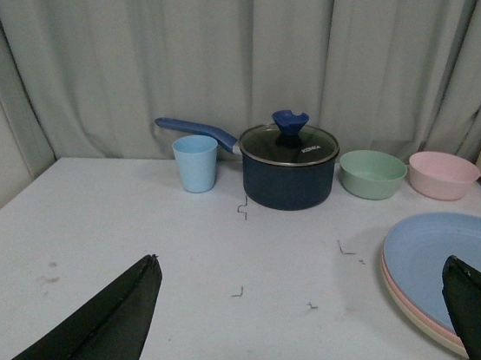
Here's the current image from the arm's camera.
[request] From the tips of the fingers, how far is it to the blue plate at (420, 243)? Answer in a sentence.
[reply] Right now, the blue plate is 17.2 in from the gripper tips.
